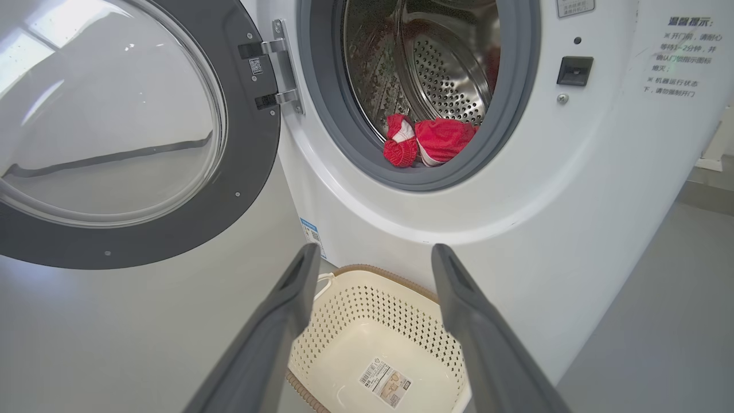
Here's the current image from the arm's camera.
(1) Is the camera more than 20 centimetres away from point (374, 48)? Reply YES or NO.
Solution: YES.
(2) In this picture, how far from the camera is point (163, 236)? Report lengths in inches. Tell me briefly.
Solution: Relative to the camera, point (163, 236) sits at a depth of 17.7 inches.
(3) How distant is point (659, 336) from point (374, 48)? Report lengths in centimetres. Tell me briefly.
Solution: The direct distance between point (374, 48) and point (659, 336) works out to 74.1 centimetres.
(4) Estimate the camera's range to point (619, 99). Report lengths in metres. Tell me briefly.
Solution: Looking through the camera, point (619, 99) is about 0.193 metres away.
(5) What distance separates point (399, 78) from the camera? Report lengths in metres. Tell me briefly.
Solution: The z-distance from the camera to point (399, 78) is 0.608 metres.
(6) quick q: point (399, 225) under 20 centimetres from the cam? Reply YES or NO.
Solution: NO.
